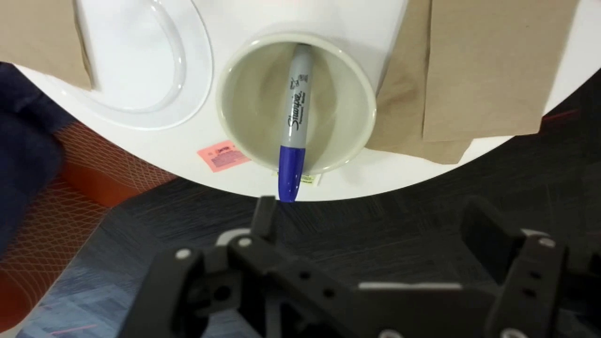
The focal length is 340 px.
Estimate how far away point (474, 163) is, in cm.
131.2
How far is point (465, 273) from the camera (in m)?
1.754
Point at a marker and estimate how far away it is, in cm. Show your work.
Position in the image: (301, 66)
Edges: (283, 122), (307, 124)
Span in pixels = sqrt((307 - 283)^2 + (124 - 122)^2) = 24 px
Physical span: about 2.0 cm
Depth = focal length * physical span / span in pixels = 340 * 2.0 / 24 = 28.3 cm
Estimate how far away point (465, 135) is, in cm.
35.0
